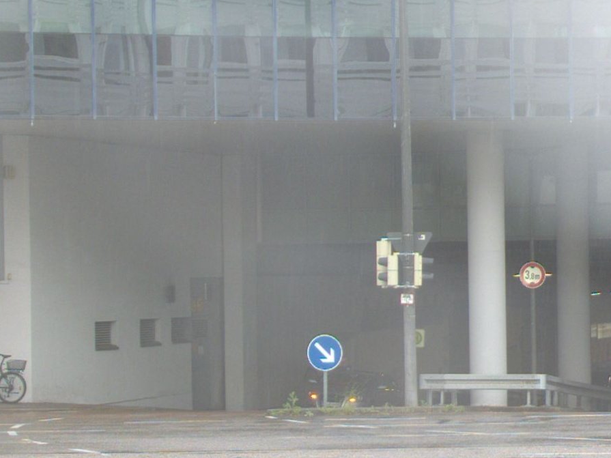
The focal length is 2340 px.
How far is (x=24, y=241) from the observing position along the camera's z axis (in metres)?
50.2

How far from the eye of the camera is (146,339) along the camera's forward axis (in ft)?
180

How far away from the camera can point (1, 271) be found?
48.3 metres

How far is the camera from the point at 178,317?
56.7 metres

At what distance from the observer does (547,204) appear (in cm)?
5854

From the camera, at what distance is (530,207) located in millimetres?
58660

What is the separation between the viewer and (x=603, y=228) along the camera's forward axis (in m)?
57.3

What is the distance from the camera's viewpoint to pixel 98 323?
52515mm

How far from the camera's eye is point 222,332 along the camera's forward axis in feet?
194
